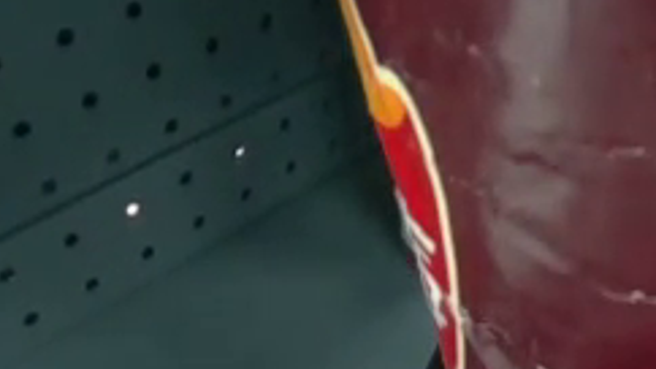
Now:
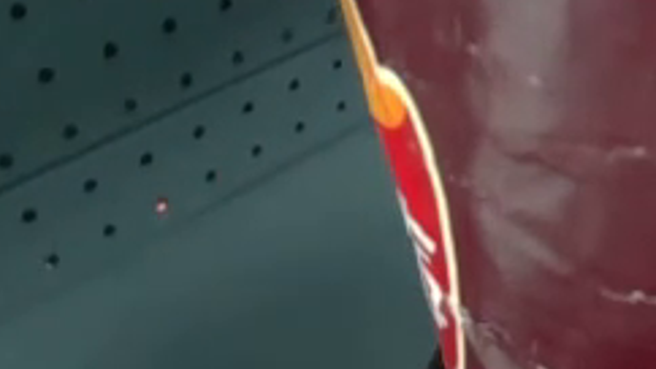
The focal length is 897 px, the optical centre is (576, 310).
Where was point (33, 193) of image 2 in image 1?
[10, 252]
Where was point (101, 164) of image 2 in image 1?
[82, 217]
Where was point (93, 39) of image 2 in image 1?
[72, 90]
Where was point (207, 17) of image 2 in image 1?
[193, 60]
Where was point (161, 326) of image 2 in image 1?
out of view
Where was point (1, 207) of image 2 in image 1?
out of view
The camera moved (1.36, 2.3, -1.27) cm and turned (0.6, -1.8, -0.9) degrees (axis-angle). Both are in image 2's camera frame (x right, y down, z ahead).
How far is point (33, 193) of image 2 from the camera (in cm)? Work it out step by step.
In image 1: (10, 252)
Lens distortion: small
Corrected for the turn = (10, 252) rotated by (-0.6, 1.8, 0.9) degrees = (50, 254)
Disparity in y = 254 - 193 = 61 px
Pixels from centre = 254 - 310 = -56 px
Depth = (focal length * move down - pixels from centre * move ahead) / disparity = (897 * 2.3 - (-56) * (-1.27)) / 61 = (2063.1 - 71.12) / 61 = 1991.98 / 61 = 32.7 cm
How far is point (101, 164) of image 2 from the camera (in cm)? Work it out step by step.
In image 1: (82, 217)
Lens distortion: small
Corrected for the turn = (82, 217) rotated by (-0.6, 1.8, 0.9) degrees = (120, 221)
Disparity in y = 221 - 164 = 57 px
Pixels from centre = 221 - 310 = -89 px
Depth = (focal length * move down - pixels from centre * move ahead) / disparity = (897 * 2.3 - (-89) * (-1.27)) / 57 = (2063.1 - 113.03) / 57 = 1950.07 / 57 = 34.2 cm
